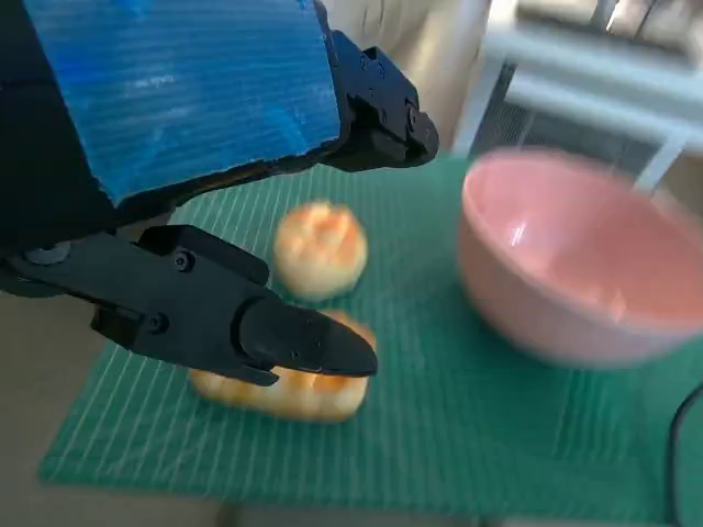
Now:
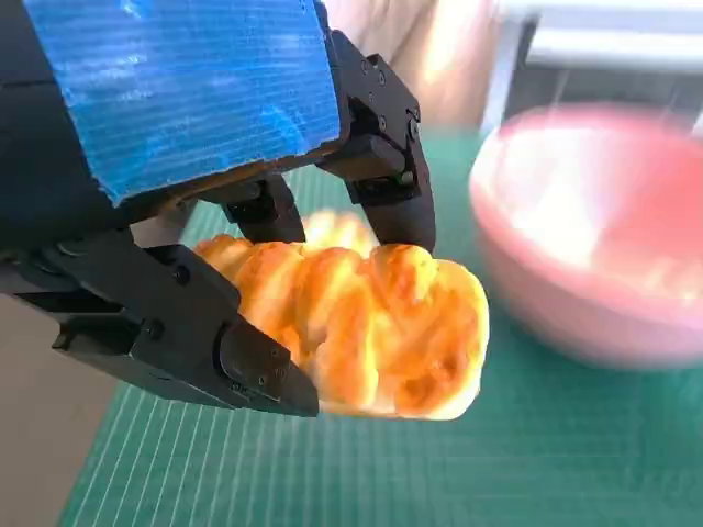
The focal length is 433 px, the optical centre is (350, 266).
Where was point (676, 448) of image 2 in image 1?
[593, 432]
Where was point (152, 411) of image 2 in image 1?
hidden
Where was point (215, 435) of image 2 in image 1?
hidden
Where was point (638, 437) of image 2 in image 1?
[566, 420]
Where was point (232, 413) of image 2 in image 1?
hidden
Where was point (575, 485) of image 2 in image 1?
[512, 451]
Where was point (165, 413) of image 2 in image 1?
hidden
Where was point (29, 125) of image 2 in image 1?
on the gripper
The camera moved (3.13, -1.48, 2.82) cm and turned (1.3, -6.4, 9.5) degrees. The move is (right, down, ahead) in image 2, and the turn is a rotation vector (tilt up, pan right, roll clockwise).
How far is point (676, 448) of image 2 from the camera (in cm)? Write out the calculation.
In image 1: (593, 432)
Lens distortion: small
Corrected for the turn = (593, 432) rotated by (-1.3, 6.4, -9.5) degrees = (691, 406)
Parallax in y = 406 - 448 = -42 px
Pixels from centre = 406 - 266 = 140 px
Depth = (focal length * move down - pixels from centre * move ahead) / parallax = (433 * (-1.48) - 140 * 2.82) / (-42) = (-640.84 - 394.8) / (-42) = -1035.64 / (-42) = 24.7 cm
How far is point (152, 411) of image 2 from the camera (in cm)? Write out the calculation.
In image 1: hidden, so can't triangulate
Estimated depth: about 26.7 cm
